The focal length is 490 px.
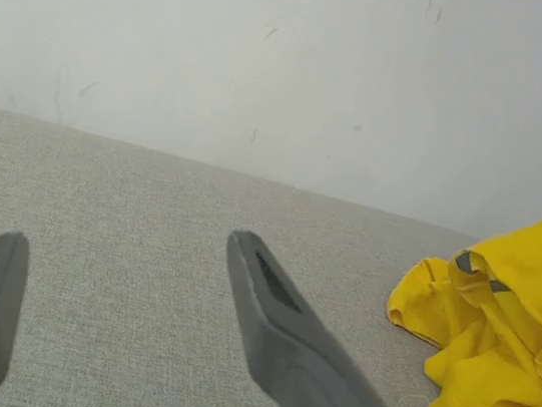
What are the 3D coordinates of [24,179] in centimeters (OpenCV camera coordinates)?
(-17.8, -1.6, 33.3)

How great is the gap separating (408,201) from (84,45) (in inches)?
19.09

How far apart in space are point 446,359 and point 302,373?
0.257m

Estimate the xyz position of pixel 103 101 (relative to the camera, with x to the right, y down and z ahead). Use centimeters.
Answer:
(-21.1, -12.9, 60.2)

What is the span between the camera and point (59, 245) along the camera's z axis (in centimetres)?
28.5

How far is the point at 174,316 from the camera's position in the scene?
0.896ft

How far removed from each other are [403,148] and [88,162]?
0.447 m

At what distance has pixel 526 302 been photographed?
0.926ft

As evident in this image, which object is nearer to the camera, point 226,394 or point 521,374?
point 226,394

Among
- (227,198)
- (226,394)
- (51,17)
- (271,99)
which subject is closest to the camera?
(226,394)

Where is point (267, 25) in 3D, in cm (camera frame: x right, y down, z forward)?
(-0.4, -20.8, 59.0)

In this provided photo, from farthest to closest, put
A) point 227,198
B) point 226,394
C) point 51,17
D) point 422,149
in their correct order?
point 422,149
point 51,17
point 227,198
point 226,394

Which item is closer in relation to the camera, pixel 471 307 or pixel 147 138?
pixel 471 307

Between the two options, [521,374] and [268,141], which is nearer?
[521,374]

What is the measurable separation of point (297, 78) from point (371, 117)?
0.367ft

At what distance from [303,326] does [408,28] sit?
1.980 ft

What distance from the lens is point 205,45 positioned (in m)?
0.590

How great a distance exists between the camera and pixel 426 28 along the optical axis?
625 mm

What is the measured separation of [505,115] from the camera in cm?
70.4

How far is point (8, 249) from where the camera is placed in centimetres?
8.7

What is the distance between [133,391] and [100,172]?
0.205 meters

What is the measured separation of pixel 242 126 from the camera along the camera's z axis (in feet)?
2.141

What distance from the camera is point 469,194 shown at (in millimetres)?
761
